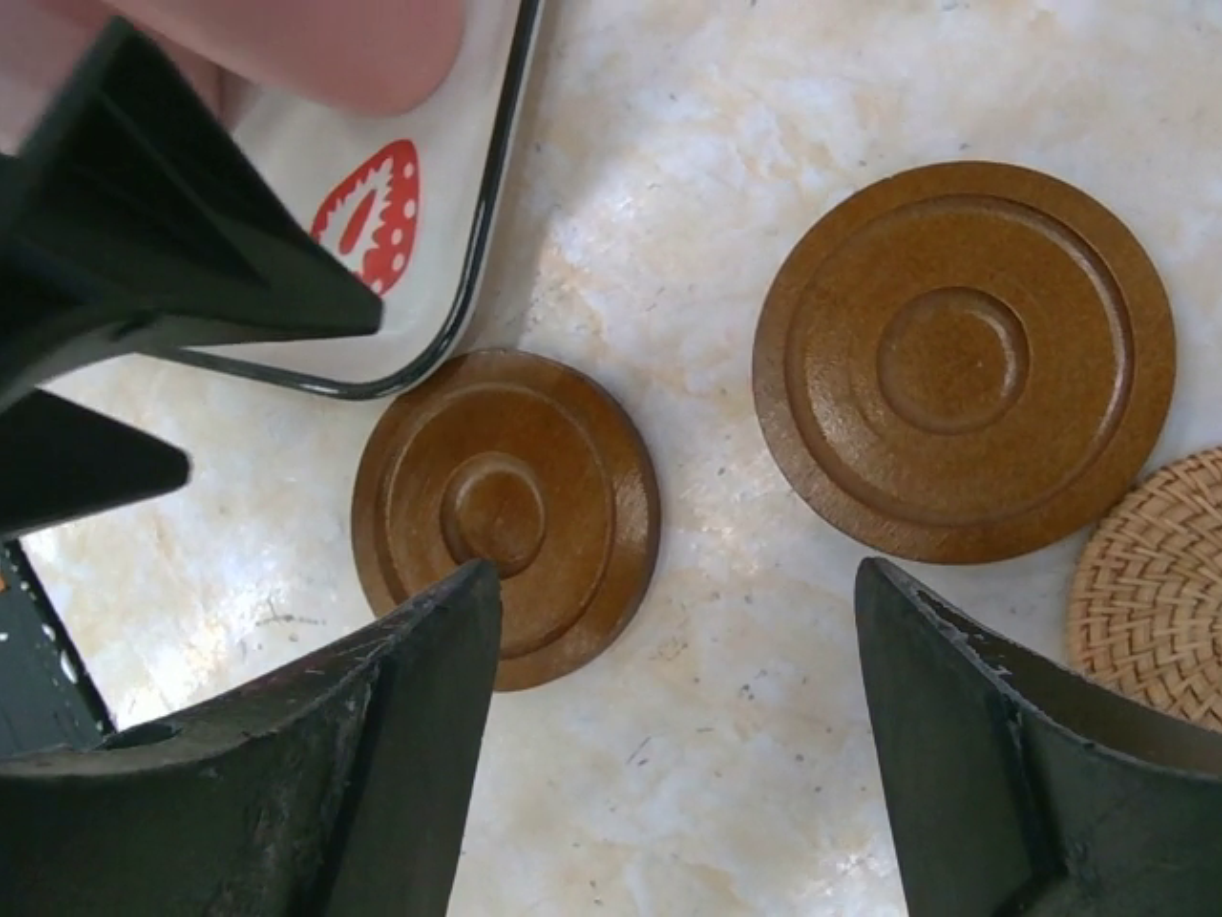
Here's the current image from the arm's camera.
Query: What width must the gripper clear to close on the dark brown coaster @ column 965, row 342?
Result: 10.8 centimetres.
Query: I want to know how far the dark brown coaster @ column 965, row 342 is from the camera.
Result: 22.6 centimetres.
